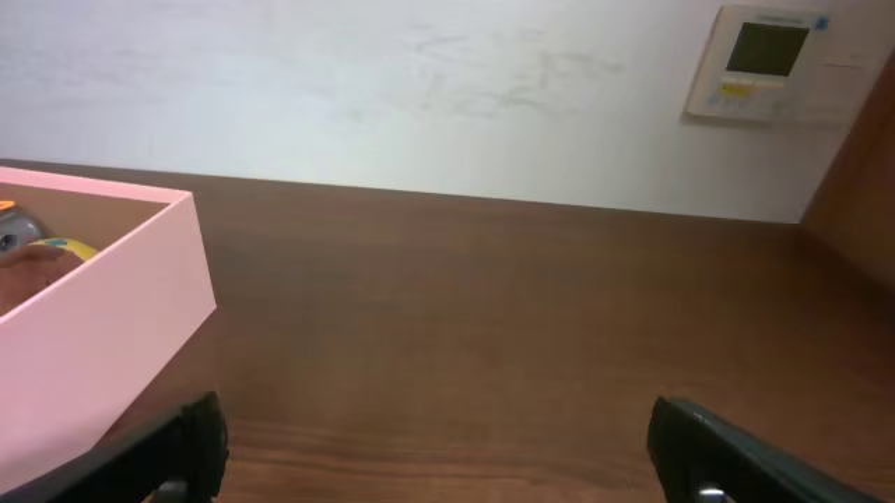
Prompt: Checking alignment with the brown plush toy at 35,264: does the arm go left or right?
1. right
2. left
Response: 2

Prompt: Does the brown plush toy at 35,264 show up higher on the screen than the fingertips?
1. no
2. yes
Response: 2

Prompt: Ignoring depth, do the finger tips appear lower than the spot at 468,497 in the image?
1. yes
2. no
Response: 2

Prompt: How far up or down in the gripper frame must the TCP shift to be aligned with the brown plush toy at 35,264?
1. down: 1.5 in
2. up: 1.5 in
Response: 1

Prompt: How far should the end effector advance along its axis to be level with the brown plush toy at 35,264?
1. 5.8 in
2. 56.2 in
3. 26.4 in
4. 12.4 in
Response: 1

